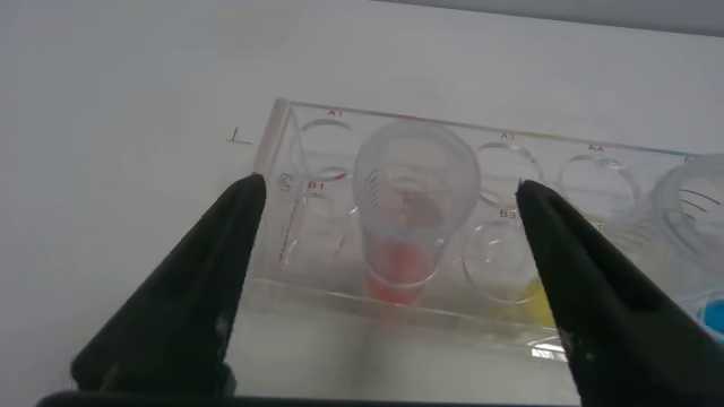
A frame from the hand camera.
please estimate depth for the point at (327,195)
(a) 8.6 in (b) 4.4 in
a
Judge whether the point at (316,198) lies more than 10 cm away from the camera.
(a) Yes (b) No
a
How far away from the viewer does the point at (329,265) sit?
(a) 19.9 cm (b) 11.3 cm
a
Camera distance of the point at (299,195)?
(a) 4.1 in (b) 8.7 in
b
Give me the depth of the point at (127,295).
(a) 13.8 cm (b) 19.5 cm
b
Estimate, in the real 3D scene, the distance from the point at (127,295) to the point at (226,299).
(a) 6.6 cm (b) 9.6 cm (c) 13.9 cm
c
